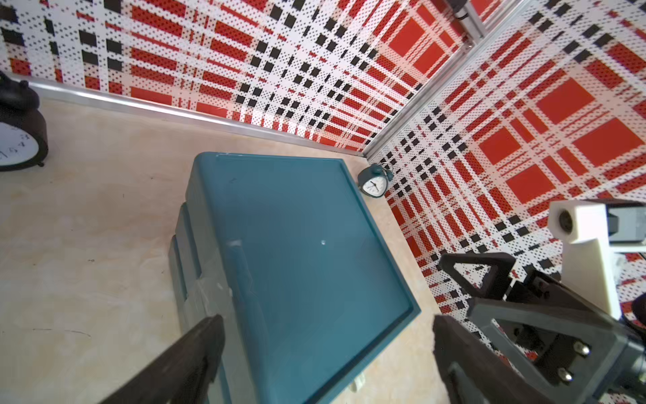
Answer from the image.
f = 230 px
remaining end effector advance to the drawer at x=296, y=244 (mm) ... 104
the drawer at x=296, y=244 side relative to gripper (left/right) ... left
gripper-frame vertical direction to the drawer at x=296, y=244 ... down
